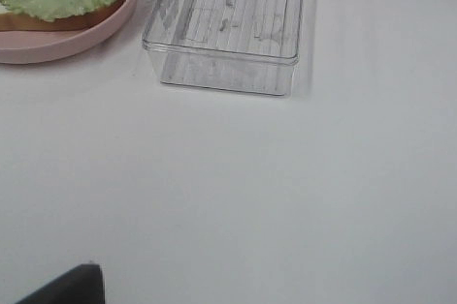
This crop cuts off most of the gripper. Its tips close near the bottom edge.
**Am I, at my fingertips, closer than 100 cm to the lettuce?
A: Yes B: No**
A: Yes

